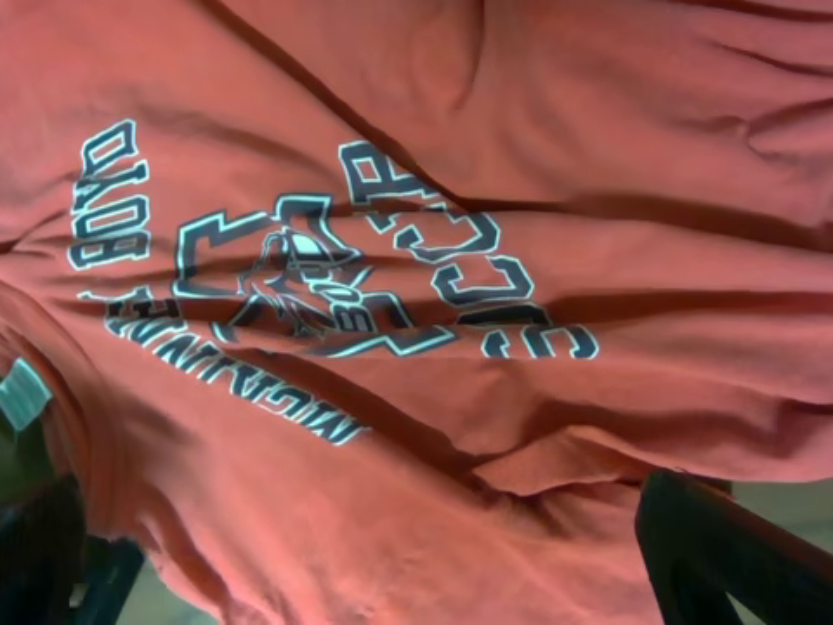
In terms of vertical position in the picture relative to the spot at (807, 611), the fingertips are further up.
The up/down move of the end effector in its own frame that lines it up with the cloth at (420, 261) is 3.0 cm down.
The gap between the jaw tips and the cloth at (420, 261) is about 21.7 cm.
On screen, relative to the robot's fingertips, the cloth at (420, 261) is higher.
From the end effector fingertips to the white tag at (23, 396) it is 32.7 cm.
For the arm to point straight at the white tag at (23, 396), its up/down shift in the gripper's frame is 12.2 cm down.
